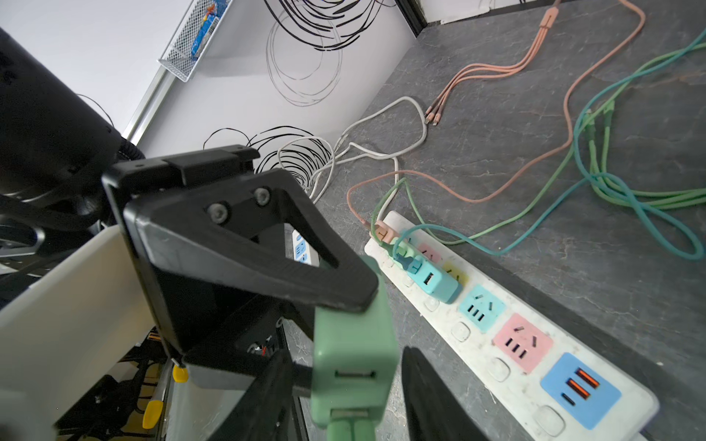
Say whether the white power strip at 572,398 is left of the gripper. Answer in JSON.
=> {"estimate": false}
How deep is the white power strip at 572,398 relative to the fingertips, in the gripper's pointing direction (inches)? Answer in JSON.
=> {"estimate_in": 1.7}
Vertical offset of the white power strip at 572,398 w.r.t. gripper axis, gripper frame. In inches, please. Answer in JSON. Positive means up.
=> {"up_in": -4.2}
